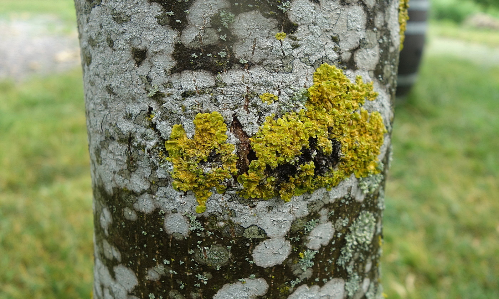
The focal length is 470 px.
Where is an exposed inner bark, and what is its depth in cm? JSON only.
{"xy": [242, 147], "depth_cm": 27.8}
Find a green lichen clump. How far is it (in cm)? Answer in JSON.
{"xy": [286, 144], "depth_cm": 27.7}
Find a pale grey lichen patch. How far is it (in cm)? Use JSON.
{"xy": [358, 236], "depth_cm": 32.5}
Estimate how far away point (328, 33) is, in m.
0.283
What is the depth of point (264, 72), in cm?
27.7
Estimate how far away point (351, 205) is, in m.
0.314
